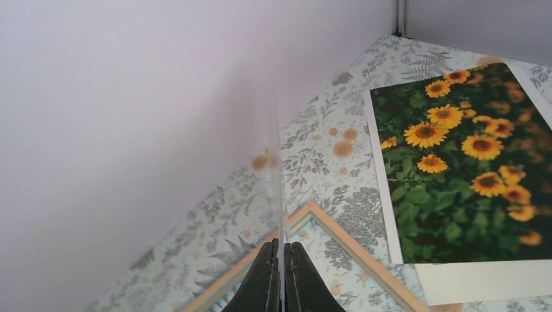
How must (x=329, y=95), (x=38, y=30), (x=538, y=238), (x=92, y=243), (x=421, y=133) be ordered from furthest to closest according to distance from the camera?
(x=329, y=95), (x=421, y=133), (x=92, y=243), (x=538, y=238), (x=38, y=30)

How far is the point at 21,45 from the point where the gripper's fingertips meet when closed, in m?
0.40

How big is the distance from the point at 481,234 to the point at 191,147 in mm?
493

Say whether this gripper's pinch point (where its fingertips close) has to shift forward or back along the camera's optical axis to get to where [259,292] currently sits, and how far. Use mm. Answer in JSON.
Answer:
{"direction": "back", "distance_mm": 35}

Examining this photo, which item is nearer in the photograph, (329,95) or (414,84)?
(414,84)

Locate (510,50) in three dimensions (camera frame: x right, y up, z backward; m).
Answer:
(0.520, 0.234, -0.622)

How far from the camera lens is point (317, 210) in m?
0.49

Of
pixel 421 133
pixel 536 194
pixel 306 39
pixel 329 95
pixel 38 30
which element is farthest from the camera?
pixel 329 95

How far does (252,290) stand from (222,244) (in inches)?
19.57

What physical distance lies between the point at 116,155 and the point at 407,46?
695mm

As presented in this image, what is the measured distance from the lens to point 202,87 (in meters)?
0.49

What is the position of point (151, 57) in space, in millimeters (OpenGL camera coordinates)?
(-186, 144, -413)

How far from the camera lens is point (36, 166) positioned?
37.9 cm

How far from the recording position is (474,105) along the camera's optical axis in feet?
1.76

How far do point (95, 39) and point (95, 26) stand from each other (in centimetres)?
1.6

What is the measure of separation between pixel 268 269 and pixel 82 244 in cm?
53.6

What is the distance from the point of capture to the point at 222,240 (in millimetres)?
535

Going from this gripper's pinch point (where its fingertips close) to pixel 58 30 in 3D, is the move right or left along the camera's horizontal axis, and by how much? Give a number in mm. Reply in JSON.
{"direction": "left", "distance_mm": 264}

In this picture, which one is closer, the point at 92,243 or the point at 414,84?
the point at 92,243

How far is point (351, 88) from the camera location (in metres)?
0.68

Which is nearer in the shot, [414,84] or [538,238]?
[538,238]

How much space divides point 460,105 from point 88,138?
0.65 meters

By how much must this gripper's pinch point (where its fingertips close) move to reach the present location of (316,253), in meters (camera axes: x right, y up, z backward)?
(0.063, -0.128, -0.368)

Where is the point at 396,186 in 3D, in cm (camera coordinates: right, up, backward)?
(20.8, -5.5, -48.9)

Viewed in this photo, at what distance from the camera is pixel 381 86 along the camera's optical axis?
0.65 meters

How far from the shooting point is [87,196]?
1.457 ft

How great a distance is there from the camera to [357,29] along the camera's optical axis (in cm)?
68.7
